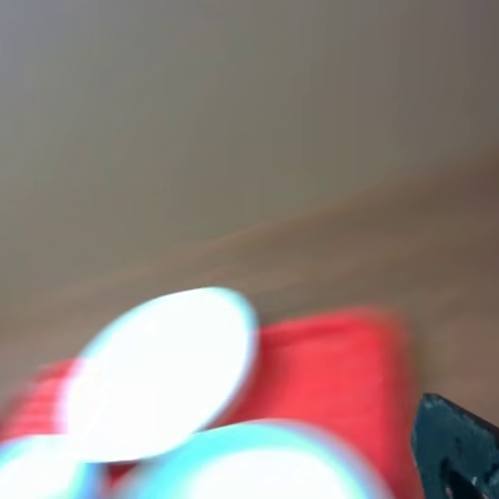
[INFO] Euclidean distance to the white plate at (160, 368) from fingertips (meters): 0.37
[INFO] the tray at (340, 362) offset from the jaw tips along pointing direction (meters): 0.20
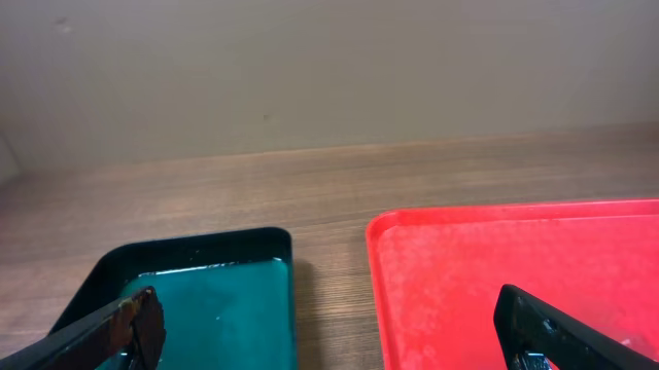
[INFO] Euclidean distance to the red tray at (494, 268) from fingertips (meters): 0.29
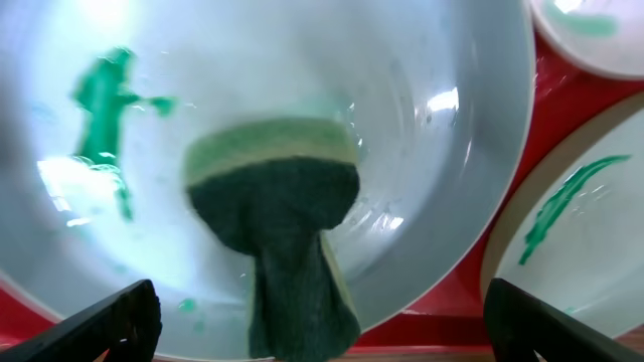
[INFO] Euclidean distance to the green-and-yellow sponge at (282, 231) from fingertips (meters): 0.02
